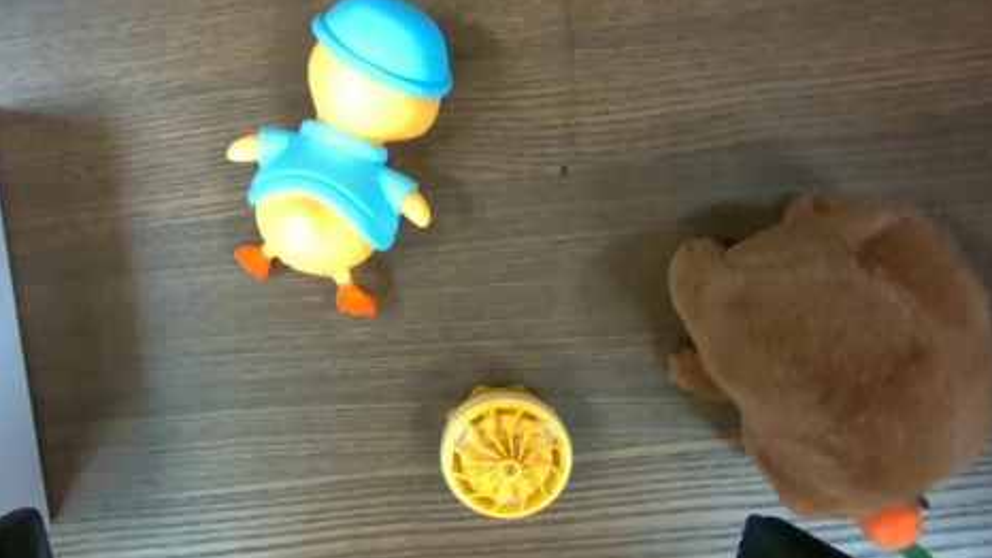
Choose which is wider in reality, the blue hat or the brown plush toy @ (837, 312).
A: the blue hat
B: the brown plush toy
B
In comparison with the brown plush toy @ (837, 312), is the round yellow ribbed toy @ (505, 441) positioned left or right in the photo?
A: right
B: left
B
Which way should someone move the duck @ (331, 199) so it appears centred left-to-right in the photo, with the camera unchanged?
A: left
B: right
B
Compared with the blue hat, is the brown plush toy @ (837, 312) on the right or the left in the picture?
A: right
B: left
A
